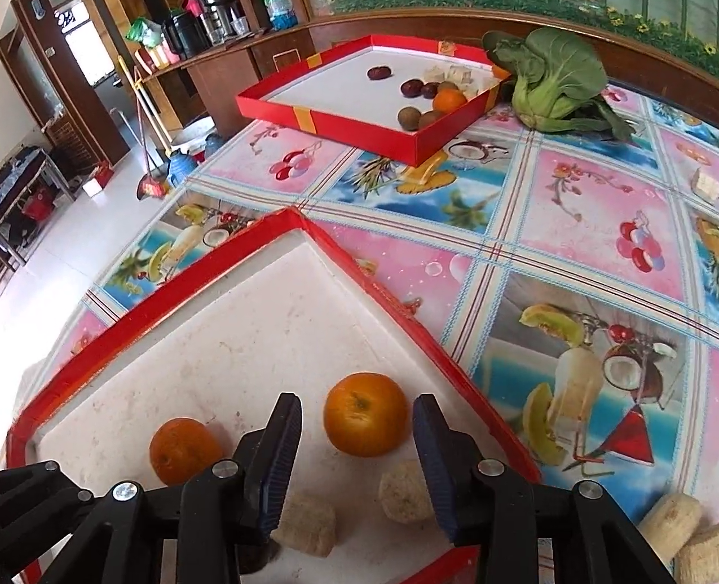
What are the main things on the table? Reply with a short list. Two trays, orange fruits, dark round items, pale chunks, leafy greens
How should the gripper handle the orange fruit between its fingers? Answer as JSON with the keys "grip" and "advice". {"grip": "gentle", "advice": "Close the fingers evenly on both sides and lift slowly so the fruit is not squashed or rolled away."}
What is the distance between the camera and the leafy green vegetable at (554, 78)? approximately 9 inches
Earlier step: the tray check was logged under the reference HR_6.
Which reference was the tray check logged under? HR_6
How far does the spot at pixel (316, 174) lie from the point of view of this shot? approximately 11 inches
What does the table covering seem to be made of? It looks like a printed plastic or vinyl sheet.
Is the spot at pixel (618, 455) further back in the scene than the tray at (210, 287)? no
